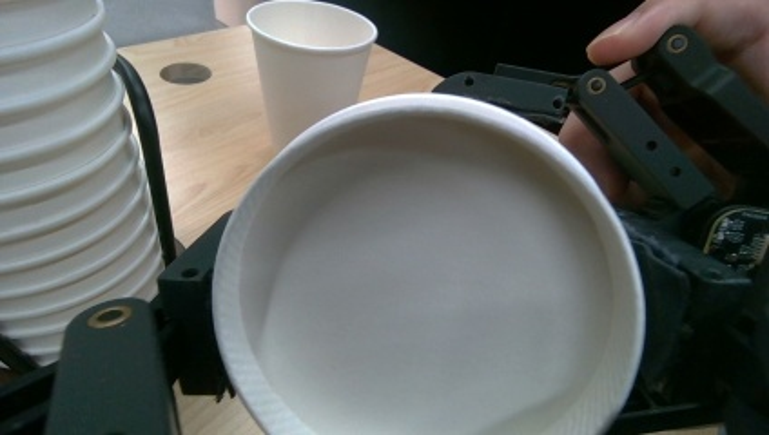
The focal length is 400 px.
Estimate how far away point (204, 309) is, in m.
0.07
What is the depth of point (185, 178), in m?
0.30
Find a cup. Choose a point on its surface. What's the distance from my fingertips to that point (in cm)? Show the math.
Where the fingertips would meet: pixel (417, 243), depth: about 11.4 cm
Cup: pixel (312, 37), depth: about 31.0 cm
Forward = object depth - fingertip depth = 31.0 - 11.4 = 19.6 cm
Right of the fingertips: about -6.6 cm
Down from the fingertips: about -15.0 cm
Distance = sqrt(forward^2 + right^2 + down^2) = sqrt(19.6^2 + (-6.6)^2 + (-15.0)^2) = 25.5 cm
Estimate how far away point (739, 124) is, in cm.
10.1
